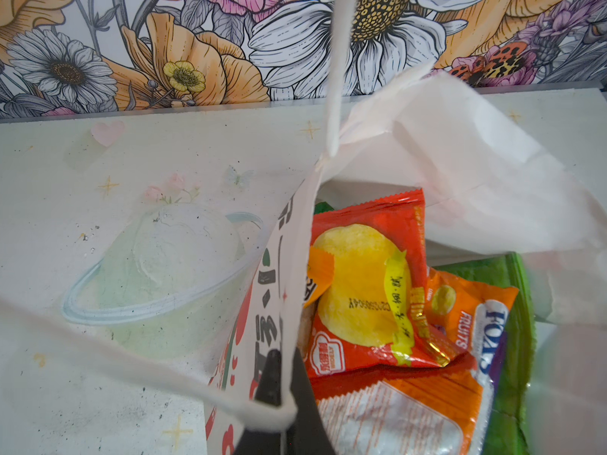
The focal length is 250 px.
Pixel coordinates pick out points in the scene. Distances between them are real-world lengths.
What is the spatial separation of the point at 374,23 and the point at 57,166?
1.700ft

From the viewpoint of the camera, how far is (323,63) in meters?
0.413

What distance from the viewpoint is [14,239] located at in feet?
1.073

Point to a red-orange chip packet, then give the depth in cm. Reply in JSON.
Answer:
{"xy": [363, 283], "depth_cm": 13.2}

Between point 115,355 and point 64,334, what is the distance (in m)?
0.070

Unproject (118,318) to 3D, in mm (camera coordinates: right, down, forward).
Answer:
(-238, 109, 314)

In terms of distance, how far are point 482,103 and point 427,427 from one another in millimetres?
125

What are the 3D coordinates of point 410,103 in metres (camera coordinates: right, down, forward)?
(0.046, -0.050, 0.113)

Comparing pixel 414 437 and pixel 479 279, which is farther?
pixel 479 279

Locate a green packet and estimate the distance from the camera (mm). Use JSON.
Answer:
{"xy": [518, 315], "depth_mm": 138}

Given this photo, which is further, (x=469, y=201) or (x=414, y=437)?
(x=469, y=201)

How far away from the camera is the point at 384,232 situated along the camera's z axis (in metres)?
0.145

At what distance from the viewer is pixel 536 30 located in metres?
0.434

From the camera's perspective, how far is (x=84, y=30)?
1.006ft

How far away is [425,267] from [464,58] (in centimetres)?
49.2

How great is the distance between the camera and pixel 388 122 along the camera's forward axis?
121 millimetres

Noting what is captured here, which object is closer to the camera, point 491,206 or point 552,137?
point 491,206

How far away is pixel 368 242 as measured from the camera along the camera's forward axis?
5.56 inches

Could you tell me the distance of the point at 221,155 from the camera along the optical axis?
0.401m
